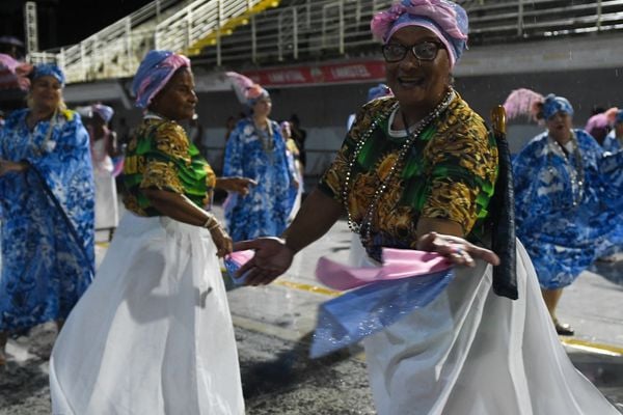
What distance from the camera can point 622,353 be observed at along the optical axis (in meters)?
4.40

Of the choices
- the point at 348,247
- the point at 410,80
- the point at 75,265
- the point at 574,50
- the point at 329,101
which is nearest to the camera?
the point at 410,80

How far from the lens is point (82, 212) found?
468cm

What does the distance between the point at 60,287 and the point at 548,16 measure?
9.80 meters

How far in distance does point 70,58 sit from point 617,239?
1965 centimetres

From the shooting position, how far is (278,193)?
7176mm

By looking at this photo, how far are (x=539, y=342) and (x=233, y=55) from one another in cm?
1614

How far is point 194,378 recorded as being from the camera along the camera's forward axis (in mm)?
3109

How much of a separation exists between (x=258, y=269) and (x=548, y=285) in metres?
2.89

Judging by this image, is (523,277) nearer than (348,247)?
Yes

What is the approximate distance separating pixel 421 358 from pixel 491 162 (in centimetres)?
56

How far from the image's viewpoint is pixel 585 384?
7.76ft

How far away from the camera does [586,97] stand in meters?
11.1

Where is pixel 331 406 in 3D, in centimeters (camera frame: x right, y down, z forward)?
(10, 96, 371)

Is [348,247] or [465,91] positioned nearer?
[348,247]

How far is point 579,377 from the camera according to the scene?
2359mm

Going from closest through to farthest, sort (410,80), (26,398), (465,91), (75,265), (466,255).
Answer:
(466,255)
(410,80)
(26,398)
(75,265)
(465,91)

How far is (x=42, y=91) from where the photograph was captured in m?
4.44

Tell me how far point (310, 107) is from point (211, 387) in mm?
13174

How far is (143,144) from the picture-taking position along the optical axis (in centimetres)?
324

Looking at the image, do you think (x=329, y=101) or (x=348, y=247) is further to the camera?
(x=329, y=101)

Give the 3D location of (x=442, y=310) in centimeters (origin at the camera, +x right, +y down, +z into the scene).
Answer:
(35, 28, 206)

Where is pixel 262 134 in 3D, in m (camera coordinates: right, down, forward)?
(-0.45, -0.67, 7.00)
